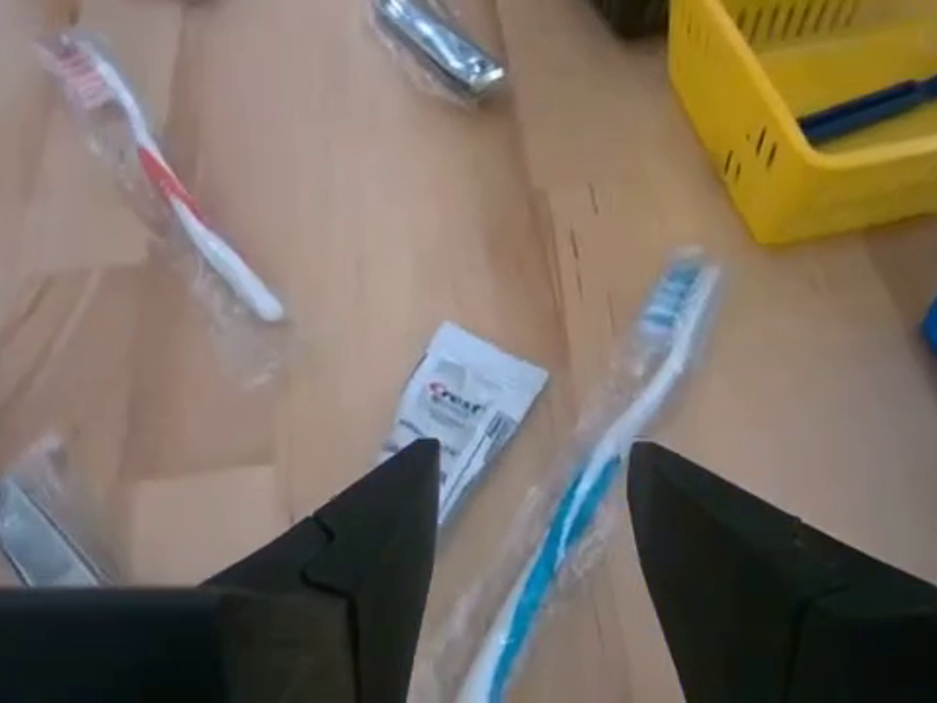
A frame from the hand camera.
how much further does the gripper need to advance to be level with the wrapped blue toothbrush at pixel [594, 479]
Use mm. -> 63 millimeters
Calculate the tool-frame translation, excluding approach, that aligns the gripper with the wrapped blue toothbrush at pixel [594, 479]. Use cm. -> right 2.0 centimeters and down 4.1 centimeters
